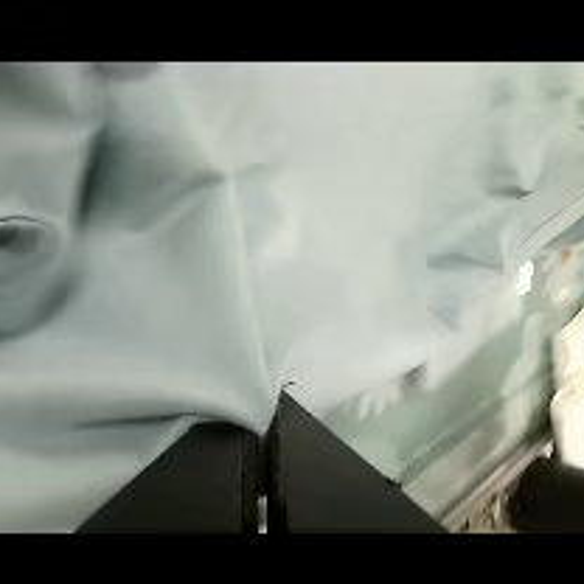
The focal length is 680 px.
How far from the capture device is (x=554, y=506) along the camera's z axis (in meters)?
0.582

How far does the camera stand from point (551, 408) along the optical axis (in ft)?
2.174

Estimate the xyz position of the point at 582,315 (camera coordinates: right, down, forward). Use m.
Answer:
(0.288, 0.024, 0.679)

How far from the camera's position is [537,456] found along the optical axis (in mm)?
653

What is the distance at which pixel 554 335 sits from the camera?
0.649 m

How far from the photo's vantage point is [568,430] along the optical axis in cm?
65.7

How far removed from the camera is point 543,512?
58.6cm

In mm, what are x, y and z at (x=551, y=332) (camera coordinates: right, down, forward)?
(245, 39, 644)

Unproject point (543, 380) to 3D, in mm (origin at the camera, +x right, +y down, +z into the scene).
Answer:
(240, 85, 649)

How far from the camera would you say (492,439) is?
583 millimetres

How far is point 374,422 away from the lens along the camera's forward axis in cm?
43.8

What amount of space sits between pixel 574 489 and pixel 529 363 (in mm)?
114

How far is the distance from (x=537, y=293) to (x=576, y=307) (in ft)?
0.338

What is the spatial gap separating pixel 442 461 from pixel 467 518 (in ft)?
0.276

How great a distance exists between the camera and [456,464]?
53.9 cm
